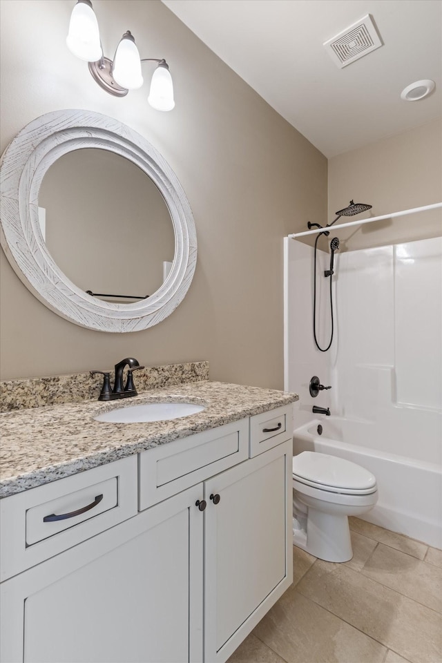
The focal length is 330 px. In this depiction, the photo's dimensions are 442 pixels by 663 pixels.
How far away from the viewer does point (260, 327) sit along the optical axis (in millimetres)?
2082

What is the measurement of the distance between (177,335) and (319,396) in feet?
5.09

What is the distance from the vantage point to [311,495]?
1.67 meters

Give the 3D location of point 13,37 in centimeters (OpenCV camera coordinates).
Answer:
(-66, -94, 105)

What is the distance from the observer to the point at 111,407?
3.71 ft

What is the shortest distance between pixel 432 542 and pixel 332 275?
1926mm

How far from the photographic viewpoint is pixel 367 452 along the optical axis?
2066mm

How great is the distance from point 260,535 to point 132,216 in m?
1.34

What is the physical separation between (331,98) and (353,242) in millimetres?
1061

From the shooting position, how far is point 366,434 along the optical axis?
2.58 m

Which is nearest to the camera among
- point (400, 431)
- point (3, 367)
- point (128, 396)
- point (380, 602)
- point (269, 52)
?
point (3, 367)

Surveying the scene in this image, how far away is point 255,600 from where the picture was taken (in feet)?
3.80

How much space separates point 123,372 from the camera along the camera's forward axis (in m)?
1.31

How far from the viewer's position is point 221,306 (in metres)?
1.80

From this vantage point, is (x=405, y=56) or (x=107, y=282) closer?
(x=107, y=282)

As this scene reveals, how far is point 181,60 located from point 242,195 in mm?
700

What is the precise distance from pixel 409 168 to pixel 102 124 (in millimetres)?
2289

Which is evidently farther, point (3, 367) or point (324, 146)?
point (324, 146)

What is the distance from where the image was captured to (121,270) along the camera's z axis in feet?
4.41

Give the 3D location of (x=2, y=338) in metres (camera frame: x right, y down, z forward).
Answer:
(-0.68, 0.02, 1.03)

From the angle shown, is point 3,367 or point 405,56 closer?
point 3,367

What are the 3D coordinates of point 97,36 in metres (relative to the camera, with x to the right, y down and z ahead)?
(-0.42, -1.00, 1.12)

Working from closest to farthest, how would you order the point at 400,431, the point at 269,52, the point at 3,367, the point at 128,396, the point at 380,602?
the point at 3,367
the point at 128,396
the point at 380,602
the point at 269,52
the point at 400,431
